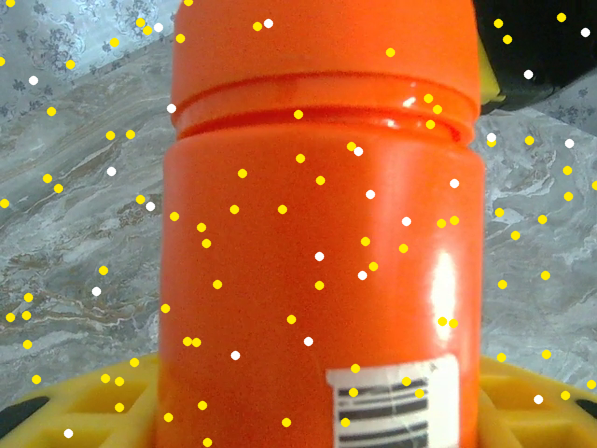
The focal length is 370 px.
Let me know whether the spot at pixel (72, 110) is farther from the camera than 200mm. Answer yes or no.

Yes

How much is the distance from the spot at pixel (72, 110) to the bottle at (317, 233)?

Around 476mm

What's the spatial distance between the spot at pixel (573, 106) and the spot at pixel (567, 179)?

Around 193mm

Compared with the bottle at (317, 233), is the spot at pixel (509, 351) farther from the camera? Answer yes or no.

Yes

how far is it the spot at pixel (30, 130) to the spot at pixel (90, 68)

Around 125mm

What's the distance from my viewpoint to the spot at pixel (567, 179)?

Around 439mm

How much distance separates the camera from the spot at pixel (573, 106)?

Around 553mm

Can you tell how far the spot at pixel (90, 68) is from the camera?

Around 467mm

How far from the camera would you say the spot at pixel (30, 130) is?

Around 393mm

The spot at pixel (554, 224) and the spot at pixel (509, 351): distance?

Around 172mm

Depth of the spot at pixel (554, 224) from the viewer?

Around 394mm

